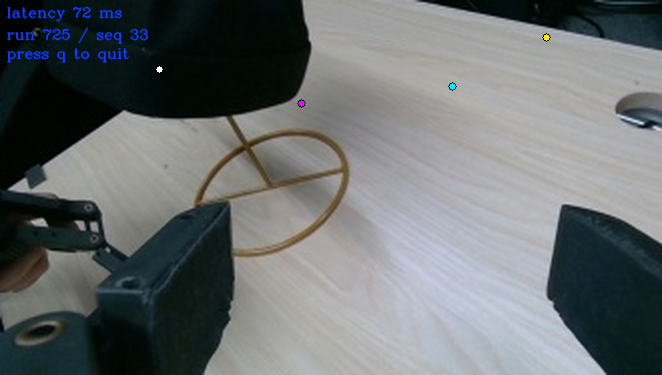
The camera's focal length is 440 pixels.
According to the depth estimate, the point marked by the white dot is 22 cm from the camera.
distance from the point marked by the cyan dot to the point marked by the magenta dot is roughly 17 cm
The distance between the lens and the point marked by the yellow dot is 47 cm.
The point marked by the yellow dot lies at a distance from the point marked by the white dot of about 42 cm.
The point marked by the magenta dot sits 51 cm from the camera.
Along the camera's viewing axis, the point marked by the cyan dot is 46 cm out.
